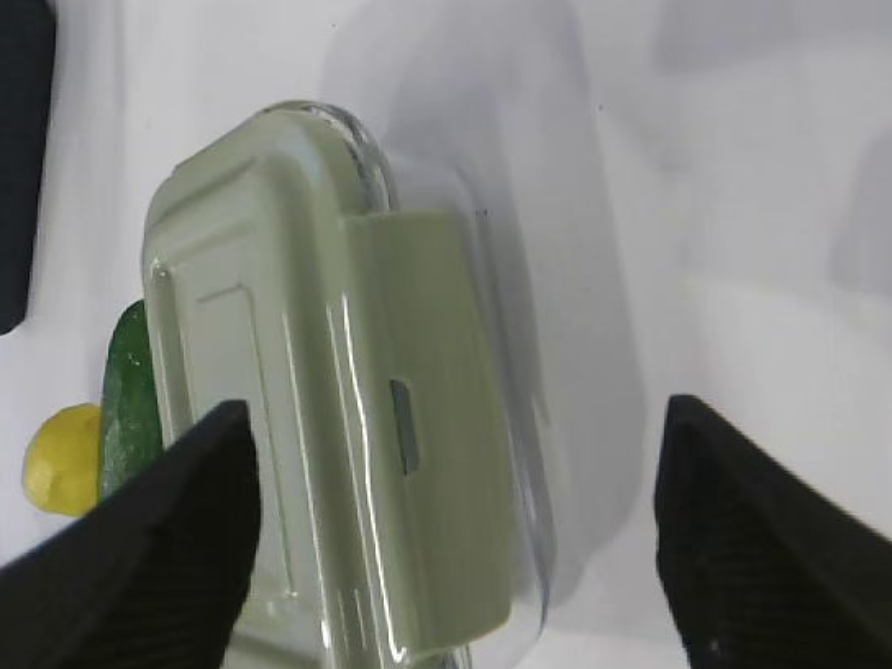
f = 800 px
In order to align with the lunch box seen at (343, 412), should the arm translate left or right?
To line up with the lunch box seen at (343, 412), the gripper must shift left.
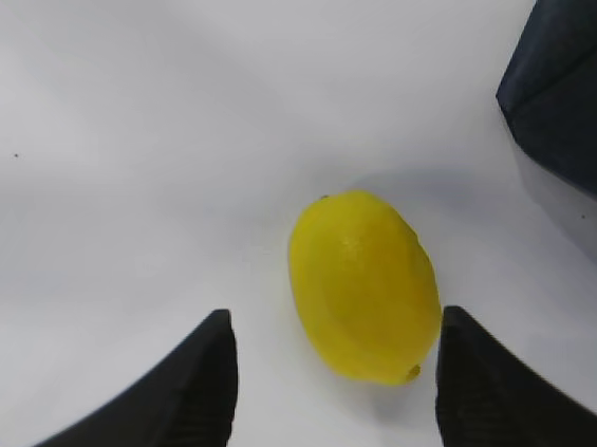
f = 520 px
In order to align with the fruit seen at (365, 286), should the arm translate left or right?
To line up with the fruit seen at (365, 286), the gripper must shift right.
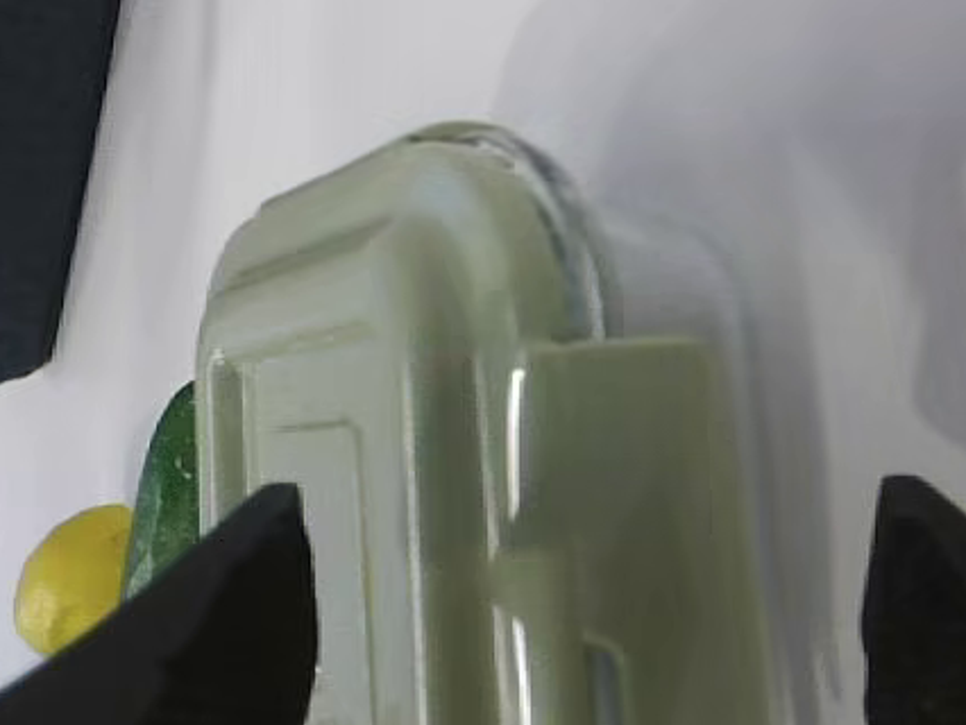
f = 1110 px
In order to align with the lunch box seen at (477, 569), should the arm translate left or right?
To line up with the lunch box seen at (477, 569), the gripper must shift left.
